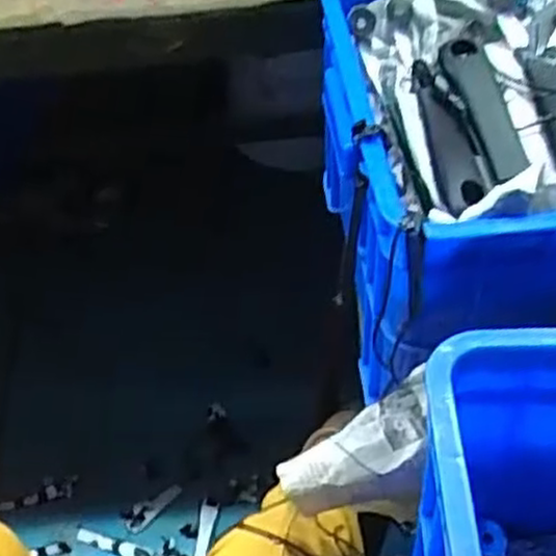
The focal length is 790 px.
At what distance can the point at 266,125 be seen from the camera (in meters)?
1.464

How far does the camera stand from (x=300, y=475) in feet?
1.636

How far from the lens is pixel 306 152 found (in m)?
1.566

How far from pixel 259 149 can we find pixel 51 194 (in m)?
0.404

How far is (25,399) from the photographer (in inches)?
51.60

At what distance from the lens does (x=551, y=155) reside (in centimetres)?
57.7

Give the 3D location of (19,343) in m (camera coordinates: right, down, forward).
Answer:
(-0.417, 0.106, 1.261)

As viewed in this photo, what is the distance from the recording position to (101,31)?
711mm

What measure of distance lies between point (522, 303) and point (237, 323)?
2.756 ft

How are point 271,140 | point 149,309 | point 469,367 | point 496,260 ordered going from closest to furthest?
point 469,367 → point 496,260 → point 149,309 → point 271,140

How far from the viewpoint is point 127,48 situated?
72.4cm

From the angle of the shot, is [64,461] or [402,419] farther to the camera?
[64,461]

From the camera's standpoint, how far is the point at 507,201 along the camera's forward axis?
448 mm

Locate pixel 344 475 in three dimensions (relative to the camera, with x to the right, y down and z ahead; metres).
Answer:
(0.042, 0.125, 0.495)

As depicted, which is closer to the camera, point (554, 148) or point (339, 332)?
point (554, 148)

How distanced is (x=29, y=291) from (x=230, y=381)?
1.191 ft

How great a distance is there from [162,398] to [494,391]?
98.7 cm

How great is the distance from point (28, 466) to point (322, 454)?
100.8 cm

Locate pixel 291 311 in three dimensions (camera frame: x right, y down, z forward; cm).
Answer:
(2.2, 5.5, 130.0)

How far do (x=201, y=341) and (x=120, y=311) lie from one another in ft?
0.479

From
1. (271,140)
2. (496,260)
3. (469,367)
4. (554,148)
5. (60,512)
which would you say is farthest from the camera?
(271,140)

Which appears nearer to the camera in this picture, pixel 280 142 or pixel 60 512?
pixel 60 512

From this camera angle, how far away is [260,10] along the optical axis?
72.2cm
